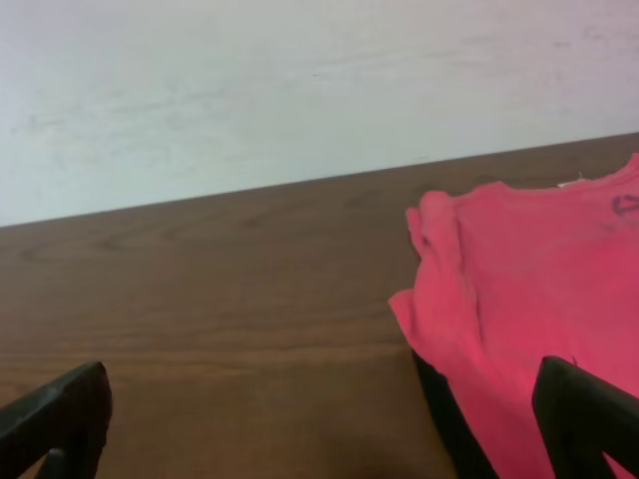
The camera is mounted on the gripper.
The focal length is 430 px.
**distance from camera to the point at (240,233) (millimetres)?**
Approximately 520 mm.

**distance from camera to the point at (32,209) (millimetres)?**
Approximately 644 mm.

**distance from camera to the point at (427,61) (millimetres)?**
Approximately 528 mm.

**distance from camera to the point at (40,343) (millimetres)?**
Approximately 401 mm.

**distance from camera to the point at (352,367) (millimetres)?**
Approximately 317 mm.

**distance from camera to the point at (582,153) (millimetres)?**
Approximately 548 mm.

